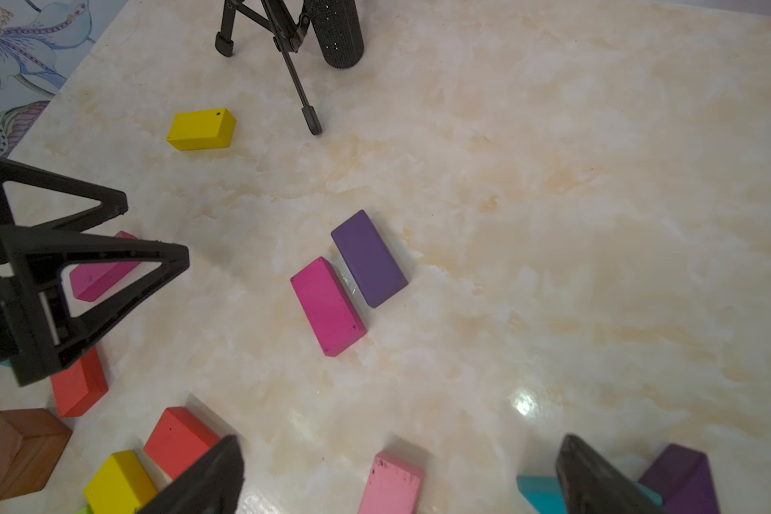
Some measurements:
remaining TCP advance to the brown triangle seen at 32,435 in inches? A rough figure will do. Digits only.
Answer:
4
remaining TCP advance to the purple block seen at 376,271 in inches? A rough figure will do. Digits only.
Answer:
5
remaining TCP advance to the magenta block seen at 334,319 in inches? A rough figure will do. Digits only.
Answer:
5
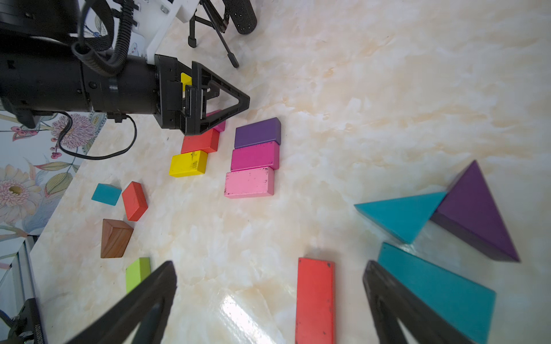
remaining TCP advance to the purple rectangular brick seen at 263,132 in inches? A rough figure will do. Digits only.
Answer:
7
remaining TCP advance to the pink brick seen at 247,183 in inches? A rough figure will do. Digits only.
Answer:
5
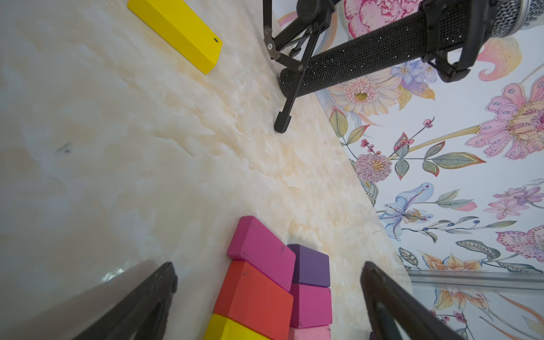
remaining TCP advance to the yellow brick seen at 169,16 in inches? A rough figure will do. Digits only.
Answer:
4
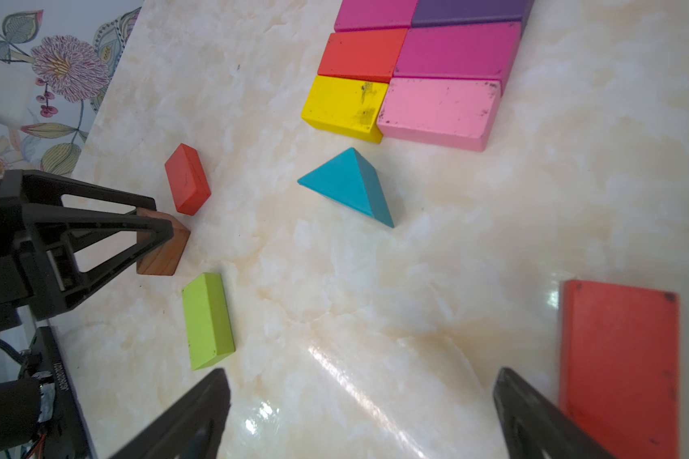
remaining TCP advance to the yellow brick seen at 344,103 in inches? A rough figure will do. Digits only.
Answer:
5
